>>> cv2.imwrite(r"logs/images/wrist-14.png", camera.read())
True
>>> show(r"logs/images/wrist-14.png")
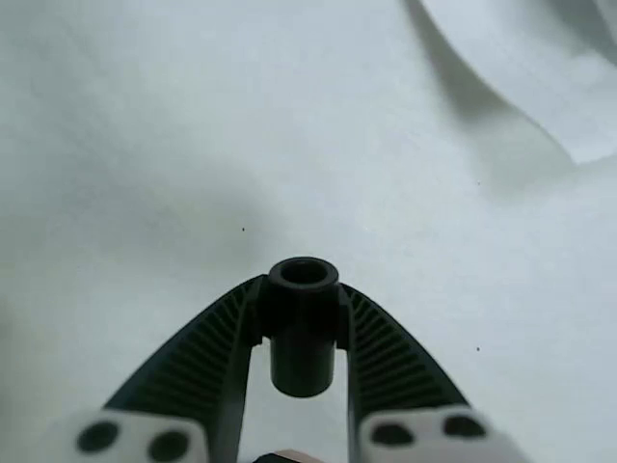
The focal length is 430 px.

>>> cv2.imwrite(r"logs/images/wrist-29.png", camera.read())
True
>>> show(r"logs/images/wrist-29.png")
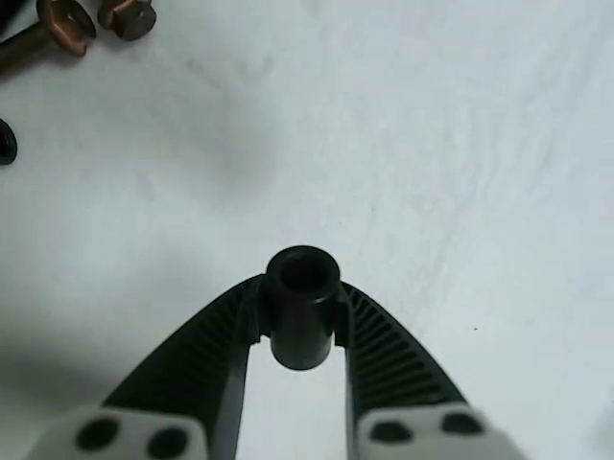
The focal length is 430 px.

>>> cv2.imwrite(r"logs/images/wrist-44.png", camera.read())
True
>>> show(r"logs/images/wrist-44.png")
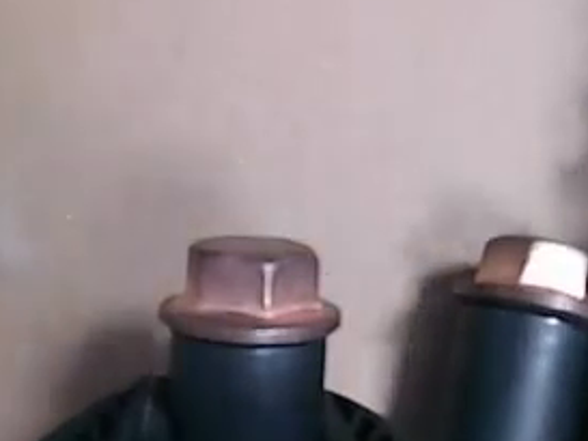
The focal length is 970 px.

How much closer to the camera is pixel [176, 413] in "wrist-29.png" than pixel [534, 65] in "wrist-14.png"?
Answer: 4.0 cm
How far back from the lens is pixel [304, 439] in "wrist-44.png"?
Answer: 11.8 cm
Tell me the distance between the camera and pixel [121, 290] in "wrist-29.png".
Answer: 18.5 cm
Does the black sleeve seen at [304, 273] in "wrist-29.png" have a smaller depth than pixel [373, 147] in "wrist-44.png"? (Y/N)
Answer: Y
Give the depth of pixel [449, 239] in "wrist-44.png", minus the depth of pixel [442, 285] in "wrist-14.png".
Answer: -2.3 cm
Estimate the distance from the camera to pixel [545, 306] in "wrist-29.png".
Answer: 19.6 cm
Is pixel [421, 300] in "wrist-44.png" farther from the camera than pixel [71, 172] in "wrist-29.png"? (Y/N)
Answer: N
